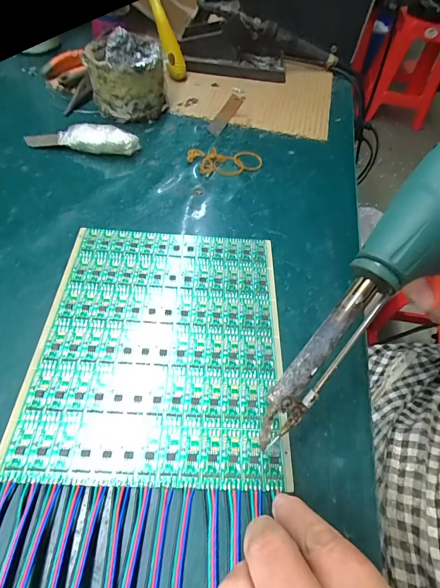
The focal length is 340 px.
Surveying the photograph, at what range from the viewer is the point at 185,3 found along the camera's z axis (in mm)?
526

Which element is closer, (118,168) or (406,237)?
(406,237)

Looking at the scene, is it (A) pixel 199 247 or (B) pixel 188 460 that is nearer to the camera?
(B) pixel 188 460

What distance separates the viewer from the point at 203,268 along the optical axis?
0.924ft

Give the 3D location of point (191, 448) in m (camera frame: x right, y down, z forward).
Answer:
(-0.017, 0.090, 0.200)

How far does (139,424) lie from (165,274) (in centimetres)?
11.6

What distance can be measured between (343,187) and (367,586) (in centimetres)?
32.8

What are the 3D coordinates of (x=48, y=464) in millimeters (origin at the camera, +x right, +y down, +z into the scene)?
(-95, 94, 190)

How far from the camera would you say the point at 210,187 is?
1.131ft

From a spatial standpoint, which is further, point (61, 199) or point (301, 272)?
point (61, 199)

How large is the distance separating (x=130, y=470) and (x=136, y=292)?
0.403 feet

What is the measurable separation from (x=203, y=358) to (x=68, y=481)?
10.3cm

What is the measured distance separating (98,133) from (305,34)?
0.378 metres

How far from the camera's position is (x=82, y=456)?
0.193 metres

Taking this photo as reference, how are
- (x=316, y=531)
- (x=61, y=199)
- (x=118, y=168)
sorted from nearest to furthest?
1. (x=316, y=531)
2. (x=61, y=199)
3. (x=118, y=168)

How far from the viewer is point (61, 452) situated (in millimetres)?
193

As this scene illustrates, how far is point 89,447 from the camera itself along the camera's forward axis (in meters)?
0.196

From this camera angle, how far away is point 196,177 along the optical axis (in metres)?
0.350

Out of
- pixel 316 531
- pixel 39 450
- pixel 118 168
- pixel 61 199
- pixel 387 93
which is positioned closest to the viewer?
pixel 316 531

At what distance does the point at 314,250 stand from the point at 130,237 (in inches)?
6.35

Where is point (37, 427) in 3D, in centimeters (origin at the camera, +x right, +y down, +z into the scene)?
(-10.7, 7.8, 20.0)

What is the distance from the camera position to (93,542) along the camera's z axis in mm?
173

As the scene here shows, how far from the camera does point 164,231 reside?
0.303 m
